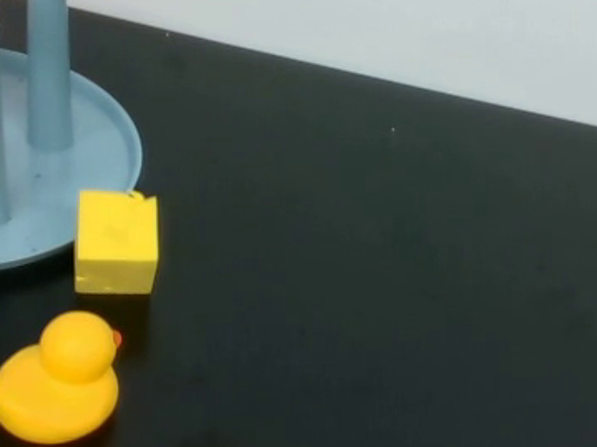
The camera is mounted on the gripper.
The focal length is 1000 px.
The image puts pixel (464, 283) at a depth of 422 mm.
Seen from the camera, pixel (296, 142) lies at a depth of 475 mm.
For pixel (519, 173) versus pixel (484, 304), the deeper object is pixel (519, 173).
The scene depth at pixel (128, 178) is 423 mm.
